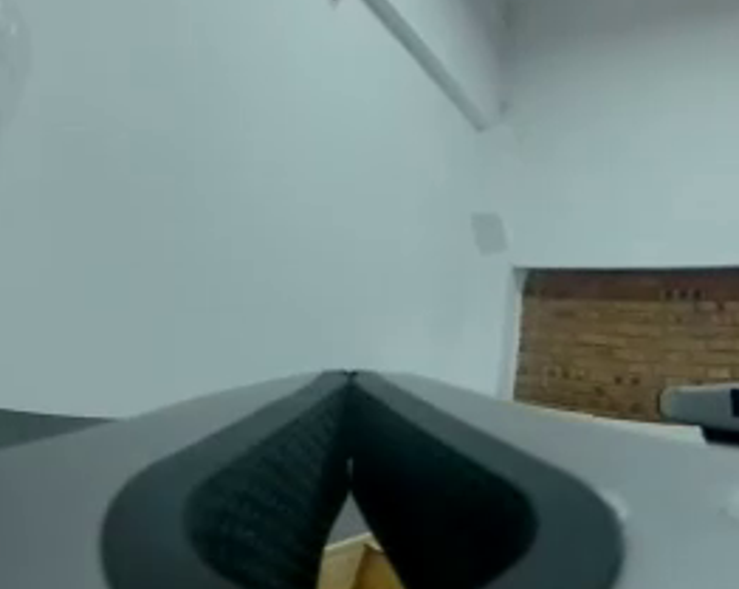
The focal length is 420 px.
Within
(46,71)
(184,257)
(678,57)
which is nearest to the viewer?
(46,71)

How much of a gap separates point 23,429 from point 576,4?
8.967 ft

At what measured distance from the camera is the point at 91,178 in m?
0.636

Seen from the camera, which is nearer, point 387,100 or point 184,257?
point 184,257

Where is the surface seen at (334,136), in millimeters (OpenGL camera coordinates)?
(-97, 433, -1118)

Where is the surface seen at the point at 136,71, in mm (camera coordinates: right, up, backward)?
(-441, 398, -656)

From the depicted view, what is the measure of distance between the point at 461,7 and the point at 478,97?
0.430m

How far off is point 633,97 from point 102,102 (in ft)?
6.853

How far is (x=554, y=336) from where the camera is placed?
1.927 meters

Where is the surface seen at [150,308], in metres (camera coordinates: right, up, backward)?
(-0.411, -0.041, -0.771)

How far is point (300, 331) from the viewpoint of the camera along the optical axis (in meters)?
1.099

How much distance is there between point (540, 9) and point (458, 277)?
160.9 centimetres

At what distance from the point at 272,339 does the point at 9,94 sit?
0.759 m

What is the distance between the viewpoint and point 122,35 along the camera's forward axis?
61.3cm

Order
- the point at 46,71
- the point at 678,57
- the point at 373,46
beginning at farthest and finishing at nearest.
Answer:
1. the point at 678,57
2. the point at 373,46
3. the point at 46,71

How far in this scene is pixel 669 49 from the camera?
156.7 cm

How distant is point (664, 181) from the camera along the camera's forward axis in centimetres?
159.5

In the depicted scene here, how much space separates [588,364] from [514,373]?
1.082 feet

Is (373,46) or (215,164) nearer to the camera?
(215,164)

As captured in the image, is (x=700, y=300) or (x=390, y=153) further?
(x=700, y=300)

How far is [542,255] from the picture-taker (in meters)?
1.878

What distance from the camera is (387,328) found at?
141.7 cm

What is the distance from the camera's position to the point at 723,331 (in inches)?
60.07
